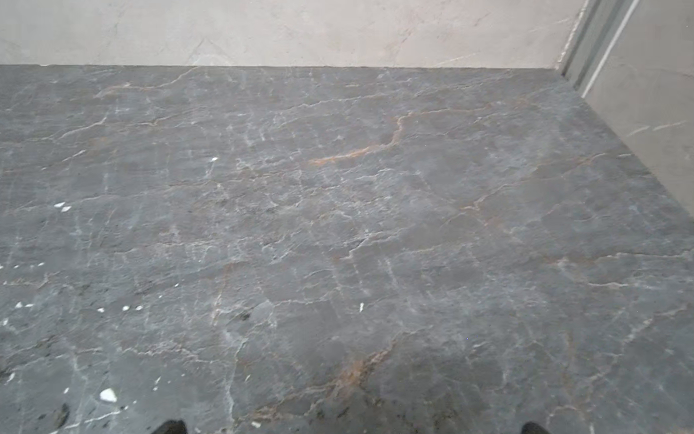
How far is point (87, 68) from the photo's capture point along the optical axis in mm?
388

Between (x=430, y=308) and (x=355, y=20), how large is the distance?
0.326 meters

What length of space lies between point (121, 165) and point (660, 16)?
51.8 centimetres

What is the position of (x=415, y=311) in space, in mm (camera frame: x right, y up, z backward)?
(40, -53, -195)

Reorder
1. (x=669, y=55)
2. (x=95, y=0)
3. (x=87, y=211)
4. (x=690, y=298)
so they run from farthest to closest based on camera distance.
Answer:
1. (x=95, y=0)
2. (x=669, y=55)
3. (x=87, y=211)
4. (x=690, y=298)

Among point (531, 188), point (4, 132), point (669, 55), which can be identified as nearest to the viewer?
point (531, 188)

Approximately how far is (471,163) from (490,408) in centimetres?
18.9

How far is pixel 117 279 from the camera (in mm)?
206

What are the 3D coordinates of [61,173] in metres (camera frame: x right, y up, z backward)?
(-0.224, 0.031, -0.269)

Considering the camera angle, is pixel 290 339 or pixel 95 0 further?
pixel 95 0

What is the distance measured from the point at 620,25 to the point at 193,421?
525 millimetres

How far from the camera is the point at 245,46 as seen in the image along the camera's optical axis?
0.405 meters

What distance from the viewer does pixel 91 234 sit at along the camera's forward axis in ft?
0.752

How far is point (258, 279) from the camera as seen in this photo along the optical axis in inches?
8.21

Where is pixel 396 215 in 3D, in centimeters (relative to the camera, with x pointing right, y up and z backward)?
(3.6, 0.0, -24.8)

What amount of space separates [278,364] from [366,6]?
1.191 feet

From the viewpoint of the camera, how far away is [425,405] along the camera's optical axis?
6.34 inches

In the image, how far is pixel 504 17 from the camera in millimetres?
399

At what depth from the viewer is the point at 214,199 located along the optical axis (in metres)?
0.254

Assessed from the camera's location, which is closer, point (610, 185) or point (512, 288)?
point (512, 288)

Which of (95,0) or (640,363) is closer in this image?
(640,363)

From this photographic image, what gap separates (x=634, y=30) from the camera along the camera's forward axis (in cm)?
37.0

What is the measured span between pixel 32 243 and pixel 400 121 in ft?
0.978
